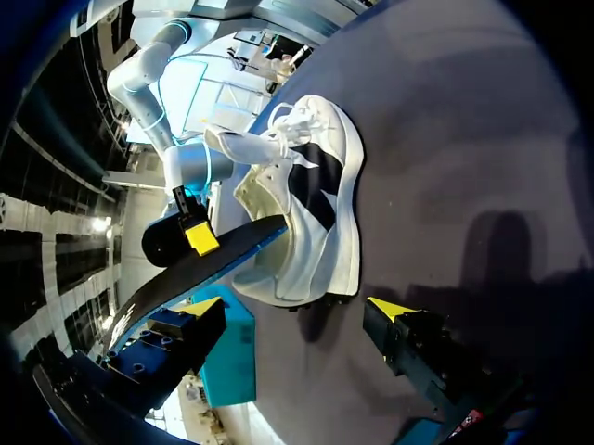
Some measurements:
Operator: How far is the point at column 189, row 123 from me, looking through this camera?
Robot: 313.1 cm
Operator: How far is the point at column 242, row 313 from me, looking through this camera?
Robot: 44.9 cm
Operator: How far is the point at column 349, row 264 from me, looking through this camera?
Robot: 19.5 cm
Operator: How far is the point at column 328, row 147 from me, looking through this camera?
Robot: 20.2 cm
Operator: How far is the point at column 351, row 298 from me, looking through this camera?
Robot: 20.5 cm
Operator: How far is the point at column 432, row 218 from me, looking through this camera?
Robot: 13.8 cm
